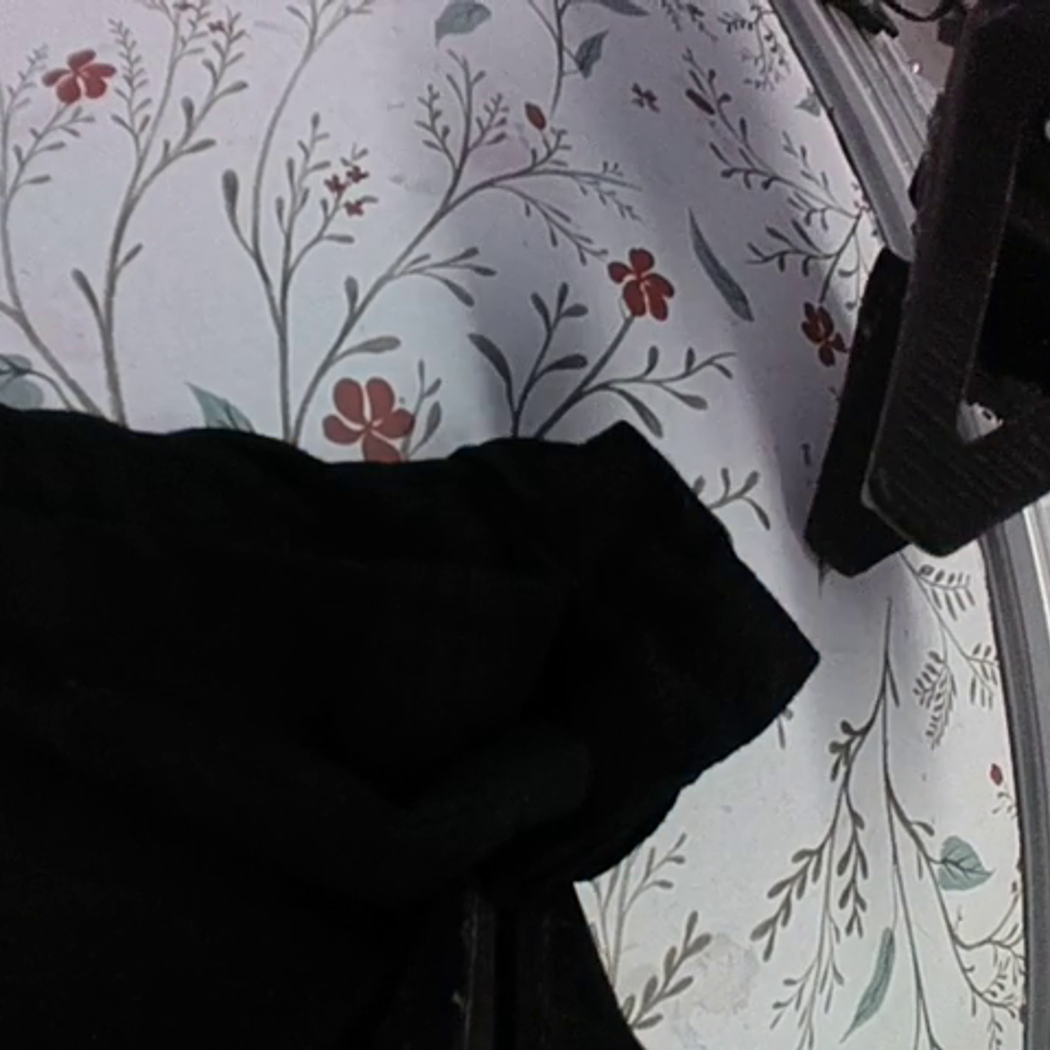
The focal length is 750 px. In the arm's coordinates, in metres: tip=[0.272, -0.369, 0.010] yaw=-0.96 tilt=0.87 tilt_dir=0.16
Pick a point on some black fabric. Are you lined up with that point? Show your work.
Black fabric: at (191, 716)
Spot straight below the gripper: (474, 879)
Error right in the picture ≈ -0.043 m
Error up in the picture ≈ 0.023 m
Picture right, in the arm's axes = (cos(yaw), sin(yaw)) = (cos(-0.96), sin(-0.96)) = (0.574, -0.819)
Picture up, in the arm's axes = (-sin(yaw), cos(yaw)) = (0.819, 0.574)
Move = error right × picture right + error up × picture up = -0.043 × (0.574, -0.819) + 0.023 × (0.819, 0.574) = (-0.006, 0.048) m
Goal = tip + move = (0.272, -0.369) + (-0.006, 0.048) = (0.266, -0.321) m
Distance to move = √((-0.006)² + 0.048²) = 0.048 m
Lined up (within 0.02 m)? 0.048 ≥ 0.02, so no
